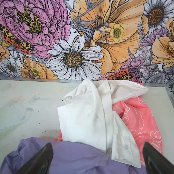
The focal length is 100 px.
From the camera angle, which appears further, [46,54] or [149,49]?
[46,54]

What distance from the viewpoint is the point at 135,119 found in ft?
1.002

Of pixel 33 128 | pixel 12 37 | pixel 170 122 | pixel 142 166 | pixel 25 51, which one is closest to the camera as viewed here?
pixel 142 166

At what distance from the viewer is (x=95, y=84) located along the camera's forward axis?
1.323ft

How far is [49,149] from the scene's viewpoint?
8.7 cm

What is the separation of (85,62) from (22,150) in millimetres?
428

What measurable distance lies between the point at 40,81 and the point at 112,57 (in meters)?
0.494

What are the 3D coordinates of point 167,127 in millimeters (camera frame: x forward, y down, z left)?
(354, 155, -329)

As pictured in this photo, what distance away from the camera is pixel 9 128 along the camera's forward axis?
47.8 centimetres

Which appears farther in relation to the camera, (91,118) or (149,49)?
(149,49)

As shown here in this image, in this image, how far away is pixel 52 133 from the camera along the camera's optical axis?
42.4cm

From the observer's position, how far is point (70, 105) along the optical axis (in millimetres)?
319

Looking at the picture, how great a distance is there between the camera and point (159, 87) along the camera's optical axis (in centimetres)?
48.9

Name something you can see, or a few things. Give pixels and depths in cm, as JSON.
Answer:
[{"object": "coral-pink patterned cloth", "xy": [138, 120], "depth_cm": 32.3}]

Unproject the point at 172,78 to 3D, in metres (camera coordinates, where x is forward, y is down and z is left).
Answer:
(0.490, -0.045, -0.474)

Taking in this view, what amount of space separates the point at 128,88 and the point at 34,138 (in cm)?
38.7

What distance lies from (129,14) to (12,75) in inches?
31.96

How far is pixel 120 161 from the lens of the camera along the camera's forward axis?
239mm
